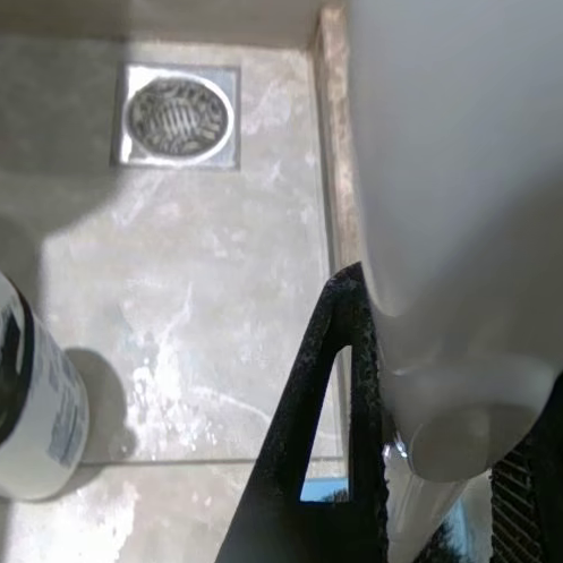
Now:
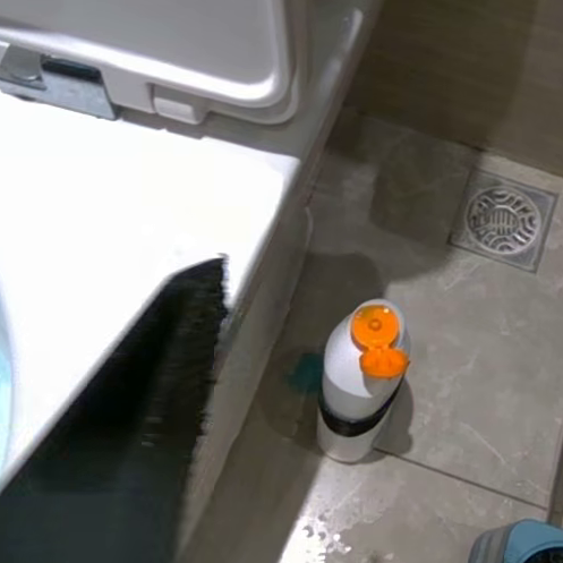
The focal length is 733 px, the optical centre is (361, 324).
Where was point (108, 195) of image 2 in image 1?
out of view
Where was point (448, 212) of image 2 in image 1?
[101, 127]
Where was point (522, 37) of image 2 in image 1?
out of view
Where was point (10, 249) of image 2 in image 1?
out of view
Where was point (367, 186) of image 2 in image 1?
out of view
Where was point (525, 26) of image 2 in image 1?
out of view
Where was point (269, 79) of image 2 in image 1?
out of view
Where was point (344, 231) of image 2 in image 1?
out of view
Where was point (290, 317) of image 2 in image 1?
out of view
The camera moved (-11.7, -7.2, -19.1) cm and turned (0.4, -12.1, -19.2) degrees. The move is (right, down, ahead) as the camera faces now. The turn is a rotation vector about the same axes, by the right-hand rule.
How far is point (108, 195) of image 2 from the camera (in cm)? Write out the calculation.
Same point in image 1: out of view, so can't triangulate
Depth ≈ 32.9 cm
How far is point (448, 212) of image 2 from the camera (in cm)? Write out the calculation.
Same point in image 1: (101, 127)
Lens distortion: small
Corrected for the turn = (101, 127) rotated by (-0.4, 12.1, 19.2) degrees = (337, 94)
Parallax in y = 94 - 212 = -118 px
Pixels from centre = 94 - 324 = -230 px
Depth = (focal length · move down - pixels from centre · move ahead) / parallax = (733 · (-7.2) - (-230) · (-19.1)) / (-118) = (-5277.6 - 4393) / (-118) = -9670.6 / (-118) = 82.0 cm
